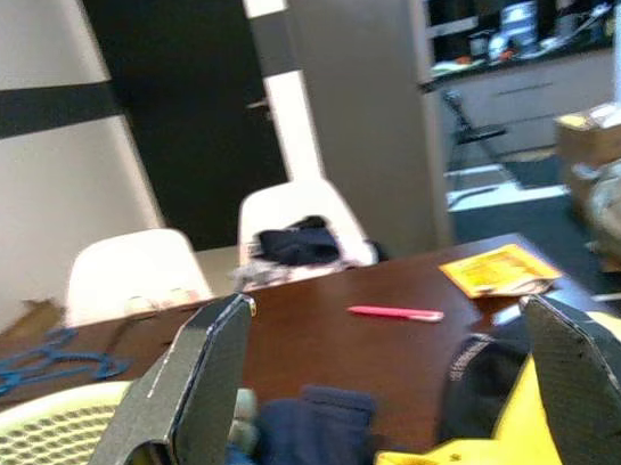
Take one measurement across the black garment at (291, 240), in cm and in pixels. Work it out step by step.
True size ≈ 18.3 cm
Endpoints: (259, 243), (334, 238)
Size in the image = √((334 − 259)² + (243 − 238)²) = 75 px
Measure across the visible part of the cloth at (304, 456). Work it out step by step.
True size ≈ 9.0 cm
Endpoints: (258, 455), (367, 458)
Size in the image = √((367 − 258)² + (458 − 455)²) = 109 px
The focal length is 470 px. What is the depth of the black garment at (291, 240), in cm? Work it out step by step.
Depth = focal length × true size ÷ size in the image = 470 × 18.3 ÷ 75 = 114.7 cm
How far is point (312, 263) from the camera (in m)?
1.090
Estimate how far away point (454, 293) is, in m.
0.633
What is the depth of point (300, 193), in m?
1.302
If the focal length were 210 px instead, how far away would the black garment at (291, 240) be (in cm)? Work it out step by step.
Depth = focal length × true size ÷ size in the image = 210 × 18.3 ÷ 75 = 51.2 cm
